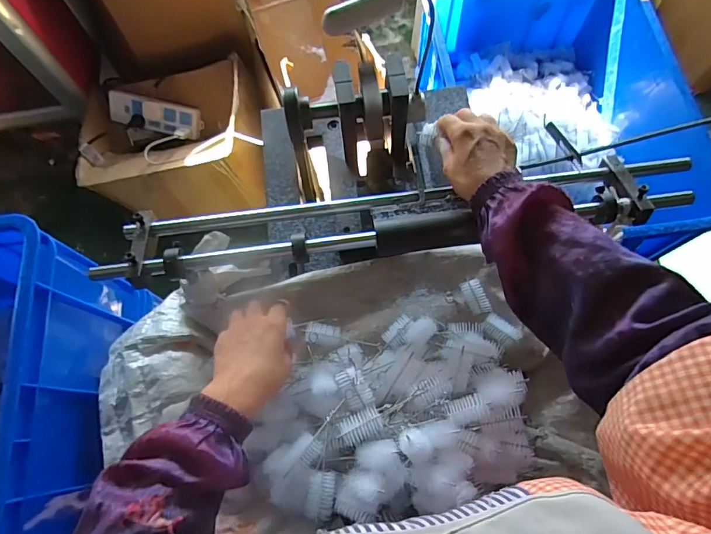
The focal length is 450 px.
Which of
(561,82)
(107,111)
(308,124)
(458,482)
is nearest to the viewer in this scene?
(458,482)

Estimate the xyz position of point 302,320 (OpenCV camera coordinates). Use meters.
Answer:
(-0.066, 0.066, 0.555)

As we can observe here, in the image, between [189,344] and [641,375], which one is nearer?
[641,375]

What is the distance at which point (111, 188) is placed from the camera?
115.9 cm

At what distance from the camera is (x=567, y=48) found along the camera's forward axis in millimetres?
1038

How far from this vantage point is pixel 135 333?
59.0 cm

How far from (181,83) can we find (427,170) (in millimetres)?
852

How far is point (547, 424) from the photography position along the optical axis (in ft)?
1.697

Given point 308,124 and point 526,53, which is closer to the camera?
point 308,124

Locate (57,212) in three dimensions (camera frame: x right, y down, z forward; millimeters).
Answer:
(-958, -174, 1465)

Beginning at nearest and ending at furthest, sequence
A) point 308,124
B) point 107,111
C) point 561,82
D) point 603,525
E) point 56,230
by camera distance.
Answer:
1. point 603,525
2. point 308,124
3. point 561,82
4. point 107,111
5. point 56,230

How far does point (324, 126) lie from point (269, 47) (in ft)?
2.116

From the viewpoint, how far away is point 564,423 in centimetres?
51.4

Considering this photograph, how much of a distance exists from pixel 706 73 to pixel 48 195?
1986 mm

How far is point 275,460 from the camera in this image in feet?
1.492

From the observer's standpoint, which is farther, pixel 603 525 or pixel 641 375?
pixel 641 375

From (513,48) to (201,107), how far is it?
2.605 feet

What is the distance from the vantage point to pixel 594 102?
0.968m

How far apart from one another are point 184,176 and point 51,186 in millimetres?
648

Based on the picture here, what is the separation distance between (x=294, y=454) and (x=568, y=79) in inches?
37.44

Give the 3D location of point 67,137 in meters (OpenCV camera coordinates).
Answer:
(-0.913, -0.409, 1.448)

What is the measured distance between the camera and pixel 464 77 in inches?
40.42

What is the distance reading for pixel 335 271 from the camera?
1.870ft
